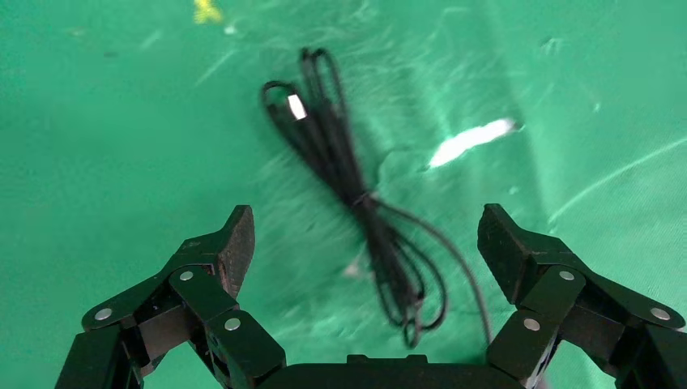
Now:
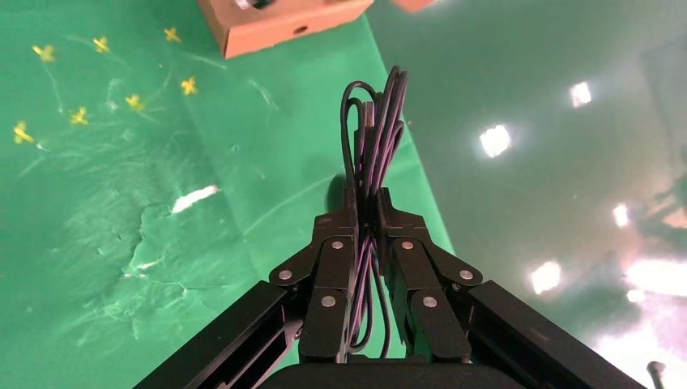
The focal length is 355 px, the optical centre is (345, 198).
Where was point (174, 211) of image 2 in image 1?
[434, 163]
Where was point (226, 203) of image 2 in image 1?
[526, 157]
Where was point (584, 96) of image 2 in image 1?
out of view
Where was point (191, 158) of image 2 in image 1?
[471, 62]
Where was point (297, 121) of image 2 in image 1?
out of view
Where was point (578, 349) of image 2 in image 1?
on the gripper
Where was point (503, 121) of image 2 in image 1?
out of view
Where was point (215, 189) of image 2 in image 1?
[507, 127]
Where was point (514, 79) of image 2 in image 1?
out of view
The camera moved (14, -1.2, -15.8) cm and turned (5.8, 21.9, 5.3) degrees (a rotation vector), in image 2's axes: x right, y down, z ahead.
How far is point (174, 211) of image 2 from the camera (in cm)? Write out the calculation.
In image 1: (434, 163)
Lens distortion: small
Without the rotation = (434, 163) rotated by (-5.8, -21.9, -5.3) degrees = (294, 198)
Parallax in x = 294 − 174 = 120 px
Pixels from centre = 294 − 345 = -51 px
Depth = (focal length × move right − pixels from centre × move ahead) / parallax = (355 × 14 − (-51) × (-15.8)) / 120 = (4970 − 805.8) / 120 = 4164.2 / 120 = 34.7 cm
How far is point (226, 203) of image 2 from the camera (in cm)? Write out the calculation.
In image 1: (526, 157)
Lens distortion: small
Without the rotation = (526, 157) rotated by (-5.8, -21.9, -5.3) degrees = (374, 187)
Parallax in x = 374 − 226 = 148 px
Pixels from centre = 374 − 345 = 29 px
Depth = (focal length × move right − pixels from centre × move ahead) / parallax = (355 × 14 − 29 × (-15.8)) / 148 = (4970 − (-458.2)) / 148 = 5428.2 / 148 = 36.7 cm
